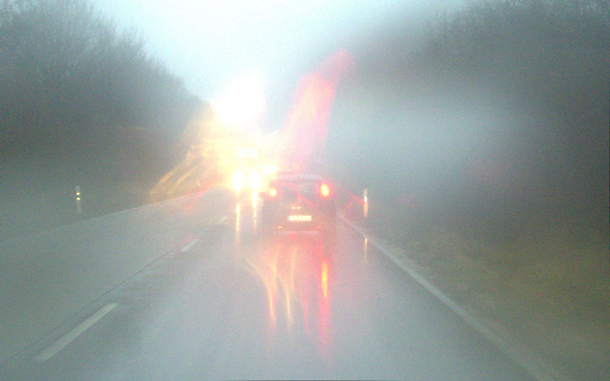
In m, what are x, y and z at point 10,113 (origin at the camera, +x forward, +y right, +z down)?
(38.23, -10.27, -2.54)

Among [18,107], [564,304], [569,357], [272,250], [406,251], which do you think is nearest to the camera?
[569,357]

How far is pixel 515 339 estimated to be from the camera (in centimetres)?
1034

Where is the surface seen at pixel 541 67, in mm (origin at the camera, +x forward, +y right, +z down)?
(35095, 7686, -3810)

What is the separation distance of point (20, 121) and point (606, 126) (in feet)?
74.6

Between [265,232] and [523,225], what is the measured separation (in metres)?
9.30

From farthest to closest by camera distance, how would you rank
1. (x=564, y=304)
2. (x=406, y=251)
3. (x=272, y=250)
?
1. (x=272, y=250)
2. (x=406, y=251)
3. (x=564, y=304)

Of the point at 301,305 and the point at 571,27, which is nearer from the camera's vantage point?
the point at 301,305

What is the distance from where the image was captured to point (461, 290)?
14461 millimetres

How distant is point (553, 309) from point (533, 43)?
25.3 m

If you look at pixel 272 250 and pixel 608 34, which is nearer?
pixel 272 250

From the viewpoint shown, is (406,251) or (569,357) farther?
(406,251)

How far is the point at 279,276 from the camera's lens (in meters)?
23.4

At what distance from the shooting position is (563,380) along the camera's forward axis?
820 cm

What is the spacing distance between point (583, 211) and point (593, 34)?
389 inches

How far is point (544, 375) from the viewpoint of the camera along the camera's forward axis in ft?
27.5

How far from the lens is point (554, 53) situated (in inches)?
1390

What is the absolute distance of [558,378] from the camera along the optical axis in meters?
8.38

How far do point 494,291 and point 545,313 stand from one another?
6.53 ft

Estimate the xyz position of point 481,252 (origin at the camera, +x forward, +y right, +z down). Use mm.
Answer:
(19372, 3176, 1165)

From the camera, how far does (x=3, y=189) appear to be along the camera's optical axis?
3748cm

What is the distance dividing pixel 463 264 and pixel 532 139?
684 inches

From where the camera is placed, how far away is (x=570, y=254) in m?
25.9
